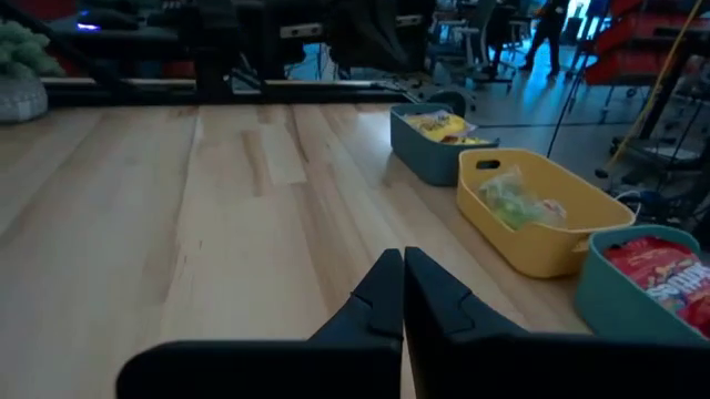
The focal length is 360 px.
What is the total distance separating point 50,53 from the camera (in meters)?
0.533

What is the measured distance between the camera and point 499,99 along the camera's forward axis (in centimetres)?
418.0

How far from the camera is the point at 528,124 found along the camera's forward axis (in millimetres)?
3462

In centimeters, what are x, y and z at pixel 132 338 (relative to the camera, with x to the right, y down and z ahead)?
(-14.4, 8.7, 22.8)

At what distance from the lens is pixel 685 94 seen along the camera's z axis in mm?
3293

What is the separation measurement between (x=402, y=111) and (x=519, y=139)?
9.663 ft

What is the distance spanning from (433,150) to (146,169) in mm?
335

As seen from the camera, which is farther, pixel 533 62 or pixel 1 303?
pixel 533 62

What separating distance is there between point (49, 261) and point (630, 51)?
4428 millimetres

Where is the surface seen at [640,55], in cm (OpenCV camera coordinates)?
(268.3, -138.9, 339.8)

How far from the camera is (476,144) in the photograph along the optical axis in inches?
16.14

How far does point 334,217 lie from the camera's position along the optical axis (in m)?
0.366

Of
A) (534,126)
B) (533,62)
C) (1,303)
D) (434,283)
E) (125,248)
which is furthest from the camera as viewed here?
(533,62)

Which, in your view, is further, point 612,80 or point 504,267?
point 612,80

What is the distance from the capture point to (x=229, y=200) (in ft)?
1.241

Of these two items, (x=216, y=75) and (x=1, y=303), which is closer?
(x=1, y=303)

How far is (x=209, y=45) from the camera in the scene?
0.588m

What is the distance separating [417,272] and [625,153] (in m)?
3.545

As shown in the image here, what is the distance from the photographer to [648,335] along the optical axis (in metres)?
0.218

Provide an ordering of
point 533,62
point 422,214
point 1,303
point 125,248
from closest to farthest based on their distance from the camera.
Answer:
point 1,303, point 125,248, point 422,214, point 533,62

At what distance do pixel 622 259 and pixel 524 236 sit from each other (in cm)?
6.8

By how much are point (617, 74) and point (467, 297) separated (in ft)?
14.463

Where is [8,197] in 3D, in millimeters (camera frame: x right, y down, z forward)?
(-341, -4, 348)
